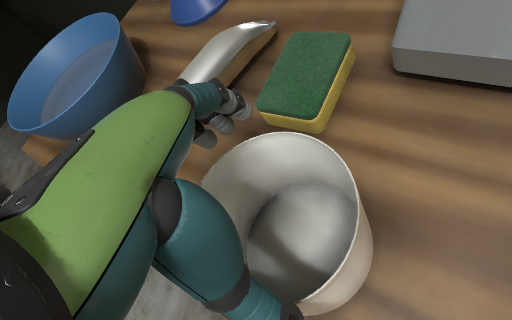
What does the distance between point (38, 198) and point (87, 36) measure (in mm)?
498

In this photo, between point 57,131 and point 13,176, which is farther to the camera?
point 13,176

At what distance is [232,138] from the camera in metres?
0.343

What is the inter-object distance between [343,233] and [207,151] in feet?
0.560

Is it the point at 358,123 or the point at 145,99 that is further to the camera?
the point at 358,123

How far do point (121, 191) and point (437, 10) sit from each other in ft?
0.848

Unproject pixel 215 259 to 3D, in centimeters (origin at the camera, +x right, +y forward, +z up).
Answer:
(-1.3, 10.5, -3.2)

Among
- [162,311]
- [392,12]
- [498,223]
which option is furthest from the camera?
[162,311]

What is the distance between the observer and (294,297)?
0.241 metres

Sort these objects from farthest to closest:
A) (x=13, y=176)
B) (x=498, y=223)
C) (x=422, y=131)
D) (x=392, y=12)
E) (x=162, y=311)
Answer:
(x=13, y=176)
(x=162, y=311)
(x=392, y=12)
(x=422, y=131)
(x=498, y=223)

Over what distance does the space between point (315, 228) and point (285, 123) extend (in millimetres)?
104

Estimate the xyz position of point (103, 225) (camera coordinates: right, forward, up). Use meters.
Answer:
(-0.036, 0.077, -0.016)

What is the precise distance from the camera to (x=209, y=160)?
13.49 inches

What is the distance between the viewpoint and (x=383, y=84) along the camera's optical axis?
0.295 m

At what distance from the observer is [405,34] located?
0.831 ft

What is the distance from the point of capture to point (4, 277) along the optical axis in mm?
56

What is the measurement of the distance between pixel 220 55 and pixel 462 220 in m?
0.310

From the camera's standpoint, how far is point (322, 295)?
0.173 m

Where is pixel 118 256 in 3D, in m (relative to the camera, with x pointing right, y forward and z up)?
(-0.033, 0.077, -0.023)

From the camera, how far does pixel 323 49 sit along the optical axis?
301 mm

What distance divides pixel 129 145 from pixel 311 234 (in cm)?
19.1

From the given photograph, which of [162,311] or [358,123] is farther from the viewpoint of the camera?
[162,311]

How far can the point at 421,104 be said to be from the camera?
0.887ft
